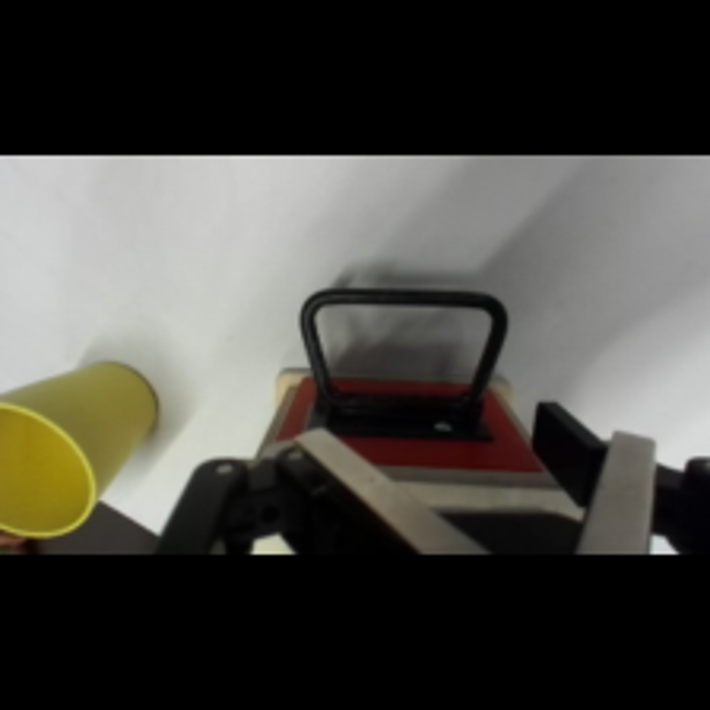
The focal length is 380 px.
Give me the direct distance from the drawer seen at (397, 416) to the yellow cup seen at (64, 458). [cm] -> 21.5
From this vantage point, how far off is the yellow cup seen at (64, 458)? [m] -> 0.243
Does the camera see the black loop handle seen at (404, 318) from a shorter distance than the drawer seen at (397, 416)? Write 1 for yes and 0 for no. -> 0
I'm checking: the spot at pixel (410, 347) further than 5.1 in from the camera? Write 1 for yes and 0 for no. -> 1
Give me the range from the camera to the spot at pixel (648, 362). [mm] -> 237
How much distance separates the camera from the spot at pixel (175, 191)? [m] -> 0.215
